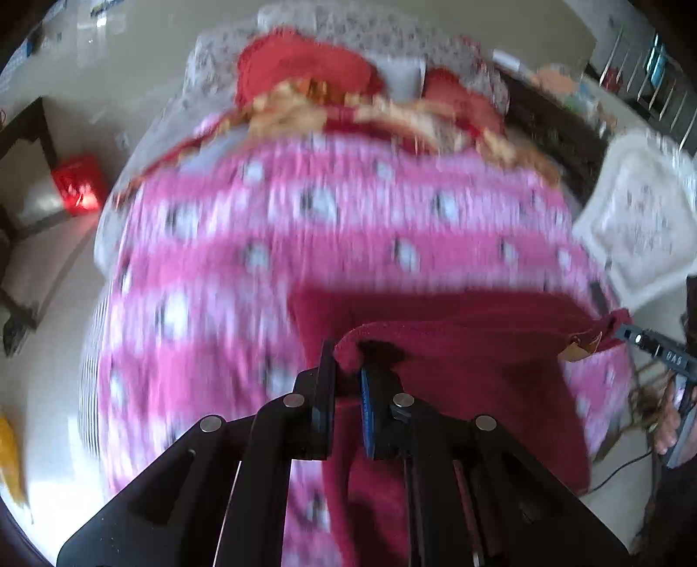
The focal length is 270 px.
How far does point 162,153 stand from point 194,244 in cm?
38.4

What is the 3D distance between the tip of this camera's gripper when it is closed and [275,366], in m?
0.136

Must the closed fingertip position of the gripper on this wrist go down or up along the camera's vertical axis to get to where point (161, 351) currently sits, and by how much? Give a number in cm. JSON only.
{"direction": "down", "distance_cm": 3.1}

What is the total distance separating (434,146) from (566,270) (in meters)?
0.366

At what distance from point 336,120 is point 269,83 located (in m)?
0.378

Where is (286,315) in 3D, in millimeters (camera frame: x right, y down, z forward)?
(-60, 31, 270)

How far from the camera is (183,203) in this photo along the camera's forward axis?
305mm

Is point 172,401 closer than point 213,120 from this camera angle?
Yes

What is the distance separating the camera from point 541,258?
0.396m

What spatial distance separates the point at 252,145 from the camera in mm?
351

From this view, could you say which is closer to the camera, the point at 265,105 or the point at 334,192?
the point at 334,192

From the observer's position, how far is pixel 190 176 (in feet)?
1.043

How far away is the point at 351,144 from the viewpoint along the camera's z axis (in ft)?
1.287

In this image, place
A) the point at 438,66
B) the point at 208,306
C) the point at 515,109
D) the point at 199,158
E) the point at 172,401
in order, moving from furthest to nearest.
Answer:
the point at 515,109, the point at 438,66, the point at 199,158, the point at 208,306, the point at 172,401

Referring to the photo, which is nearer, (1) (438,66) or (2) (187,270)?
(2) (187,270)

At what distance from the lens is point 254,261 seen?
0.289 metres

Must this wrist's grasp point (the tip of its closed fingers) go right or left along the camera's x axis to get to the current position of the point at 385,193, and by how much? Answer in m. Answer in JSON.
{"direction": "right", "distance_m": 0.057}

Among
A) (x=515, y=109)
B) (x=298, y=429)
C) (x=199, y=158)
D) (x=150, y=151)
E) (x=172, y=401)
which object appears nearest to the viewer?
(x=298, y=429)

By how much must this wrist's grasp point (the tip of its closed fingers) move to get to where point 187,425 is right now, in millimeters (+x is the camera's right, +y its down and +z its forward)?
(-137, 88, 52)

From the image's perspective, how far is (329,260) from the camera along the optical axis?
0.320 m

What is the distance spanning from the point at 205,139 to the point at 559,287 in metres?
0.714

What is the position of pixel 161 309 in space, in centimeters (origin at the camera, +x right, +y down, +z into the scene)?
(-19.9, 2.6, 24.1)

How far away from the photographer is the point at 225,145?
1.168 ft

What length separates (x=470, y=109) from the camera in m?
0.786

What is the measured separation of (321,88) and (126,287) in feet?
2.018

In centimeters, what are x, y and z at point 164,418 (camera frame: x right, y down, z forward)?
(-16.6, 12.2, 18.3)

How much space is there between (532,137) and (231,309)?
5.140 feet
